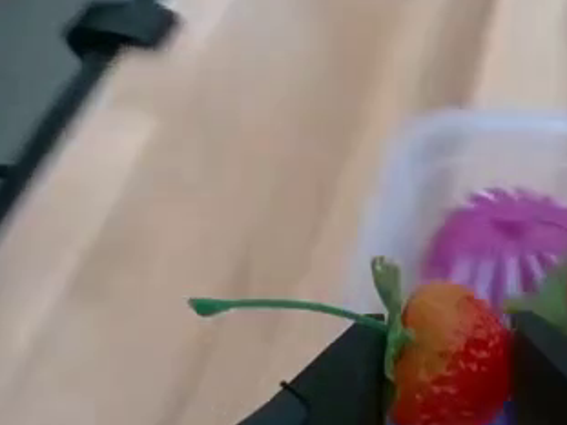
spatial distance the red strawberry near (447, 360) to the spot at (449, 387) (centimeters) ... 0.4
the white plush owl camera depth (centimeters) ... not found
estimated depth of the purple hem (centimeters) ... not in the image
the spot at (68, 334) depth (centimeters) ... 23.7
